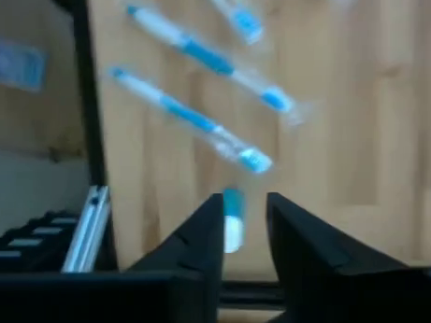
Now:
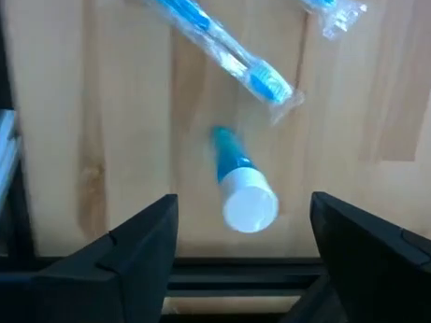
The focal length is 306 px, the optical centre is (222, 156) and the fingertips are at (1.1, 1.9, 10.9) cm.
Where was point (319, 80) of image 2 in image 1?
[290, 155]
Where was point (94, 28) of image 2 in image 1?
[150, 137]
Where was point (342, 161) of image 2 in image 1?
[316, 207]
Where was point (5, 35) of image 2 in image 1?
[103, 144]
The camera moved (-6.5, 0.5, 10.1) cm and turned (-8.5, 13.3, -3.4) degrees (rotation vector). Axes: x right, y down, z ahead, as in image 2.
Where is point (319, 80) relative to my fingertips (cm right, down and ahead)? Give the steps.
In image 1: (290, 155)
Lens distortion: small
Corrected for the turn = (290, 155) rotated by (8.5, -13.3, 3.4) degrees = (219, 112)
Shift in x = 219 - 319 = -100 px
Pixels from centre = 219 - 222 = -3 px
Depth = (focal length * move right - pixels from centre * move ahead) / shift = (306 * (-6.5) - (-3) * 10.1) / (-100) = (-1989 - (-30.3)) / (-100) = -1958.7 / (-100) = 19.6 cm
Right of the camera = (x - centre x) * depth / focal length = (319 - 222) * 19.6 / 306 = 6.2 cm
Down from the camera = (y - centre y) * depth / focal length = (80 - 156) * 19.6 / 306 = -4.9 cm
Offset = (right, down, depth) - fingertips = (6.2, -4.9, 19.6) - (1.1, 1.9, 10.9) = (5.1, -6.8, 8.7) cm
Between the fingers? no
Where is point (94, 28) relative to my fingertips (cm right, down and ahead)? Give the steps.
In image 1: (150, 137)
Lens distortion: small
Corrected for the turn = (150, 137) rotated by (8.5, -13.3, 3.4) degrees = (69, 80)
Shift in y = 80 - 28 = 52 px
Pixels from centre = 80 - 156 = -76 px
Depth = (focal length * move down - pixels from centre * move ahead) / shift = (306 * 0.5 - (-76) * 10.1) / 52 = (153 - (-767.6)) / 52 = 920.6 / 52 = 17.7 cm
Right of the camera = (x - centre x) * depth / focal length = (94 - 222) * 17.7 / 306 = -7.4 cm
Down from the camera = (y - centre y) * depth / focal length = (28 - 156) * 17.7 / 306 = -7.4 cm
Offset = (right, down, depth) - fingertips = (-7.4, -7.4, 17.7) - (1.1, 1.9, 10.9) = (-8.5, -9.3, 6.8) cm
Between the fingers? no
